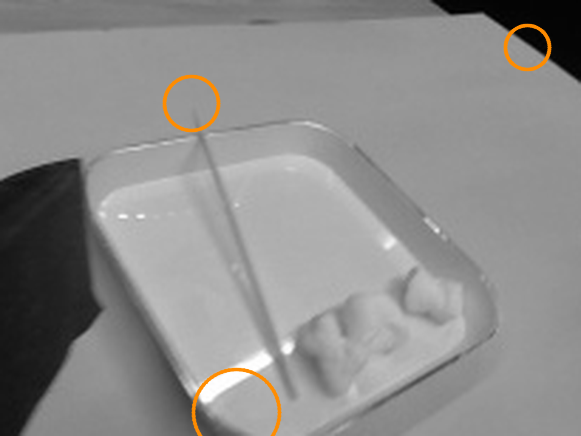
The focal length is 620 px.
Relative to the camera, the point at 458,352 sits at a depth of 256 mm.
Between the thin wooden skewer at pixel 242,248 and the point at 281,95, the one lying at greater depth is the point at 281,95.
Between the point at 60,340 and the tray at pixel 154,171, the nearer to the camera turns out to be the point at 60,340.
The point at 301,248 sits 289 mm from the camera.
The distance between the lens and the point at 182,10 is 461 mm.
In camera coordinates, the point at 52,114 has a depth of 306 mm.
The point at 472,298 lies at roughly 285 mm from the camera.
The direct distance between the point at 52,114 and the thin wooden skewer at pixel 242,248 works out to 122 mm.
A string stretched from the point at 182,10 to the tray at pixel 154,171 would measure 221 mm.
